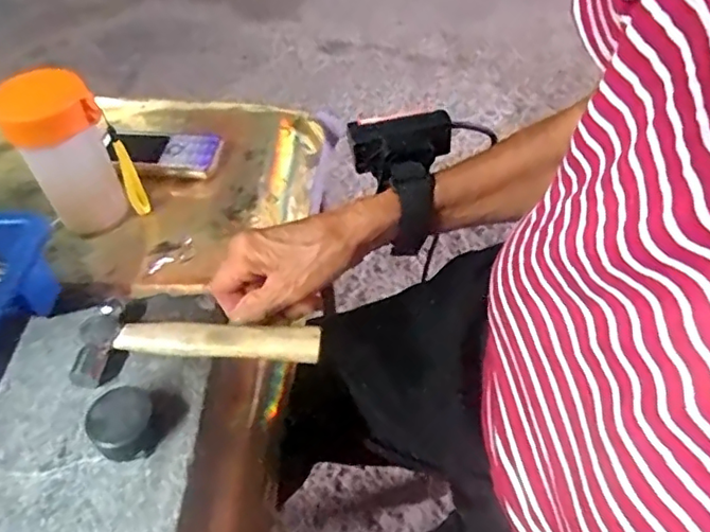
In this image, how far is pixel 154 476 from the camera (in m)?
0.34

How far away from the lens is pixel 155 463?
348 millimetres

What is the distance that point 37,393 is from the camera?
14.99 inches

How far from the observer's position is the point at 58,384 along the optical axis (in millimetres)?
385

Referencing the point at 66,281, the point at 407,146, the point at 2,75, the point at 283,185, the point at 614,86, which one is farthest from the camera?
the point at 2,75

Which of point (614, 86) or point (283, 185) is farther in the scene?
point (283, 185)

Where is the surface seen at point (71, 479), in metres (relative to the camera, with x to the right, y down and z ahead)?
(-0.158, 0.119, 0.344)

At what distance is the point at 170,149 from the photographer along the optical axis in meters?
0.61

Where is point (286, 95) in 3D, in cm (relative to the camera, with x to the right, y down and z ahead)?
(-19.4, -48.4, 175.1)

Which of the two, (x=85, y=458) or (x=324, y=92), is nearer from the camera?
(x=85, y=458)

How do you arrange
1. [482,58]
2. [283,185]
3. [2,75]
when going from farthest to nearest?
[2,75] → [482,58] → [283,185]

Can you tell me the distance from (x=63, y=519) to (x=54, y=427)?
0.193 ft

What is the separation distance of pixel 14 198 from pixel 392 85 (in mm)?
1264

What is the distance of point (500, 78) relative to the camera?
64.84 inches

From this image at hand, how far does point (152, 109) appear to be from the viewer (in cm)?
67.1

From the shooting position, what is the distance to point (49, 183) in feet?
1.78

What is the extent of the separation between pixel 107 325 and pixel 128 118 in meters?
0.34

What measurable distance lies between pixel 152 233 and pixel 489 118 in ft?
3.90

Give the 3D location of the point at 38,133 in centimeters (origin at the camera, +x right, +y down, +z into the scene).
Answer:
(-23.6, -9.9, 46.0)

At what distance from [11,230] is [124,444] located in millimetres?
227

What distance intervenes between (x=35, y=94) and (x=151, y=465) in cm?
30.8

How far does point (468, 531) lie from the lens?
1.480 ft

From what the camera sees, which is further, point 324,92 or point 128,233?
point 324,92
